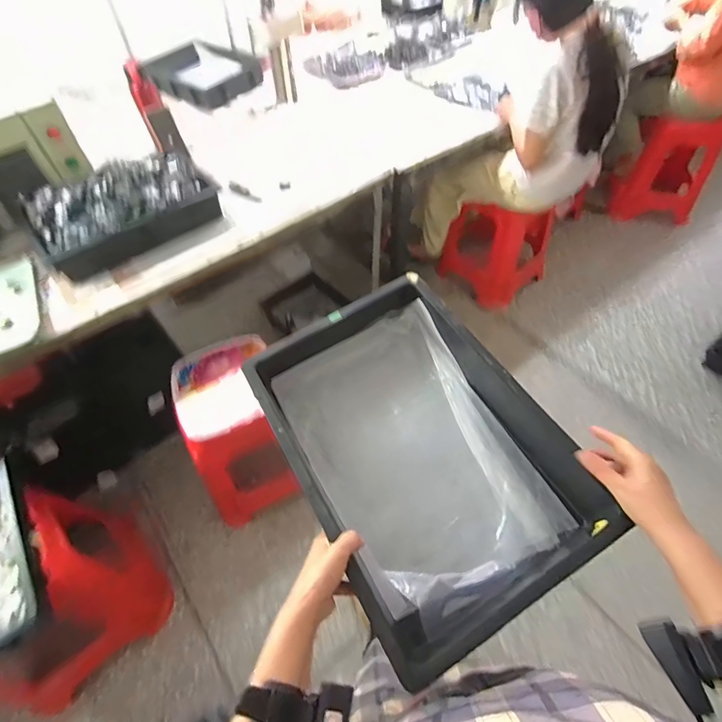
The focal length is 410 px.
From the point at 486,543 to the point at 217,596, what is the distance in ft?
3.277

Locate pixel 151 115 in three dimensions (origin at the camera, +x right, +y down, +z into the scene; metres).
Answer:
(-0.611, -0.717, 1.204)

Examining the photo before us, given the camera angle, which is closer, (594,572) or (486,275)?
(594,572)

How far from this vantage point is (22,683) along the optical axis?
1.069 metres

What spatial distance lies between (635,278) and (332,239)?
134.6 centimetres

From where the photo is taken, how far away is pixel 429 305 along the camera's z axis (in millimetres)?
644

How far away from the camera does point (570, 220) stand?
76.27 inches

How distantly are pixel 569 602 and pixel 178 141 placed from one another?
175.1 centimetres

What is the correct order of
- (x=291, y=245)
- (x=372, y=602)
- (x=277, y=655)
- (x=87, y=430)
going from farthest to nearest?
(x=291, y=245)
(x=87, y=430)
(x=372, y=602)
(x=277, y=655)

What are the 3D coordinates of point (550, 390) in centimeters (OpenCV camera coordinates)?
(74.3, 11.5, 161.5)

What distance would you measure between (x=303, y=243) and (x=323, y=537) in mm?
1568

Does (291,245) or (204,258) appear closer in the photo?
(204,258)

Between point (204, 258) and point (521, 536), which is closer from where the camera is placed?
point (521, 536)

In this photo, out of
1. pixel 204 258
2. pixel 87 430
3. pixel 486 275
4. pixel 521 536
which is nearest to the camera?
pixel 521 536

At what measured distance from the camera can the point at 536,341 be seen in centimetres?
171.1

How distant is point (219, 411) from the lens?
1.075 metres

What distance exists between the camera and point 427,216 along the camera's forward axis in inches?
69.25

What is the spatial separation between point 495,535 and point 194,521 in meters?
1.078

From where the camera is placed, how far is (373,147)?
1381mm

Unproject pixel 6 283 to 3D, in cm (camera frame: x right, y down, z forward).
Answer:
(-81.5, -17.7, 94.8)

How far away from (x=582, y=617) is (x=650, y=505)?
37.73 inches

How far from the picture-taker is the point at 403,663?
412 mm

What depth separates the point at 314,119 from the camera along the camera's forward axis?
1.490 metres
